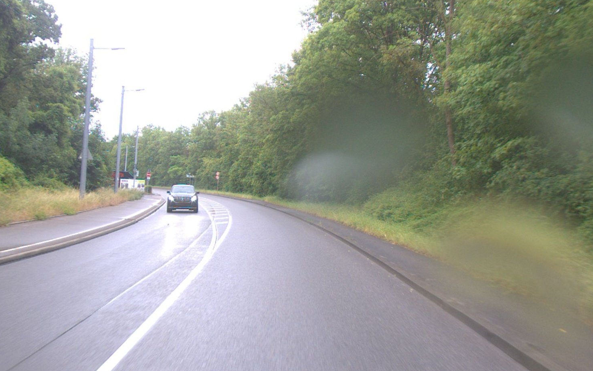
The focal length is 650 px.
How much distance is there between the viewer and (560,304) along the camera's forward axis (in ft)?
27.6

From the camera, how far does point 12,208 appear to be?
21024 millimetres

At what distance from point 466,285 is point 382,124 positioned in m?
30.8

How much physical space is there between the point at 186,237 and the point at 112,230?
3.47 meters

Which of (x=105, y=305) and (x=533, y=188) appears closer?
(x=105, y=305)

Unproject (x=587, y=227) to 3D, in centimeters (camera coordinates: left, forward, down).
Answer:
(-606, 1354, 83)

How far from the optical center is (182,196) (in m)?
42.6

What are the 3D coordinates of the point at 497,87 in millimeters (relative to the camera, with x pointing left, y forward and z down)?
(-6315, 20429, -2943)

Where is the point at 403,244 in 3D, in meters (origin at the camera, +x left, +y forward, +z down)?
(-2.94, 17.85, 1.54)

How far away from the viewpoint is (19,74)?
157 ft

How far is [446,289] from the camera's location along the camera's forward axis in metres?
9.64

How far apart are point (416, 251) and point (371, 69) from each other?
21.7 m

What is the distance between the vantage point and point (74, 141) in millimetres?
50087

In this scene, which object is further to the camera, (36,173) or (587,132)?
(36,173)

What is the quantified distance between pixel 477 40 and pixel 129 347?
1807cm

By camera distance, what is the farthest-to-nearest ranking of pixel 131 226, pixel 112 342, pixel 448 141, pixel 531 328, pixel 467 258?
pixel 448 141 → pixel 131 226 → pixel 467 258 → pixel 531 328 → pixel 112 342

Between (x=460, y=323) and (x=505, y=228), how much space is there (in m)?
12.2

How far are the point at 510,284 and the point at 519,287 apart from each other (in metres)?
0.35

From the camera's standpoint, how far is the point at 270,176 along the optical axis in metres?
67.9

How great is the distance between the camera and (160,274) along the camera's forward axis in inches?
469

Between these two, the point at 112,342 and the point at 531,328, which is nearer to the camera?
the point at 112,342

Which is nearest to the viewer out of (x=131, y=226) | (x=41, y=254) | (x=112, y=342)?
(x=112, y=342)

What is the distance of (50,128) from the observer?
46611mm
